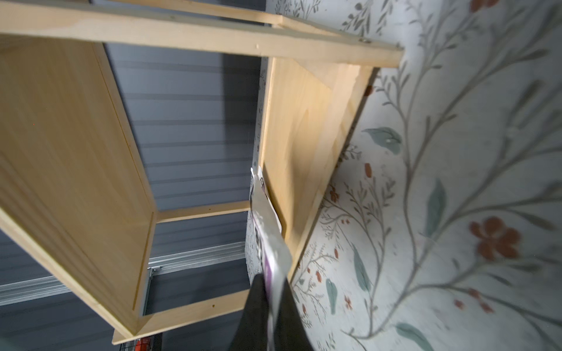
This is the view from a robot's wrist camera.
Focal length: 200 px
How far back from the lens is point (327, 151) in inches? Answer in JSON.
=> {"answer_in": 5.8}
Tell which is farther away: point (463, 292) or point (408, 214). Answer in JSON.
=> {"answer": "point (408, 214)"}
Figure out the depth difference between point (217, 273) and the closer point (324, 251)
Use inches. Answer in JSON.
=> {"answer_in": 22.8}
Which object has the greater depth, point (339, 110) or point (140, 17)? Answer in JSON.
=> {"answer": "point (339, 110)"}
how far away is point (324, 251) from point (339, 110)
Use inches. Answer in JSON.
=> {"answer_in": 5.5}
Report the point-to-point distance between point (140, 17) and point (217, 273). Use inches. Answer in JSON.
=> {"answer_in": 33.4}
